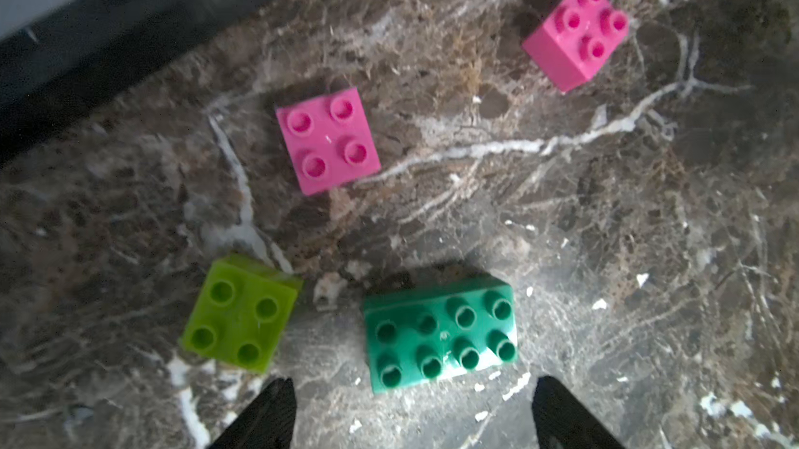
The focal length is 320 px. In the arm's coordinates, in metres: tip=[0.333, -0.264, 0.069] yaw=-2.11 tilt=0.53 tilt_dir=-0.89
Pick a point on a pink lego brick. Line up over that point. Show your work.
Pink lego brick: at (581, 33)
Going straight down, the gripper lands at: (392, 346)
Error right in the picture ≈ 0.085 m
Error up in the picture ≈ 0.124 m
Picture right, in the arm's axes = (cos(yaw), sin(yaw)) = (cos(-2.11), sin(-2.11)) = (-0.513, -0.858)
Picture up, in the arm's axes = (-sin(yaw), cos(yaw)) = (0.858, -0.513)
Move = error right × picture right + error up × picture up = 0.085 × (-0.513, -0.858) + 0.124 × (0.858, -0.513) = (0.063, -0.137) m
Target = tip + move = (0.333, -0.264) + (0.063, -0.137) = (0.396, -0.401) m
Distance to move = √(0.063² + (-0.137)²) = 0.151 m
Lined up to begin with (within 0.02 m)? 0.151 ≥ 0.02, so no
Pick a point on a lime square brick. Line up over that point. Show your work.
Lime square brick: at (248, 295)
Going straight down, the gripper lands at: (392, 346)
Error right in the picture ≈ -0.054 m
Error up in the picture ≈ 0.022 m
Picture right, in the arm's axes = (cos(yaw), sin(yaw)) = (cos(-2.11), sin(-2.11)) = (-0.513, -0.858)
Picture up, in the arm's axes = (-sin(yaw), cos(yaw)) = (0.858, -0.513)
Move = error right × picture right + error up × picture up = -0.054 × (-0.513, -0.858) + 0.022 × (0.858, -0.513) = (0.047, 0.035) m
Target = tip + move = (0.333, -0.264) + (0.047, 0.035) = (0.380, -0.229) m
Distance to move = √(0.047² + 0.035²) = 0.059 m
Lined up to begin with (within 0.02 m)? 0.059 ≥ 0.02, so no
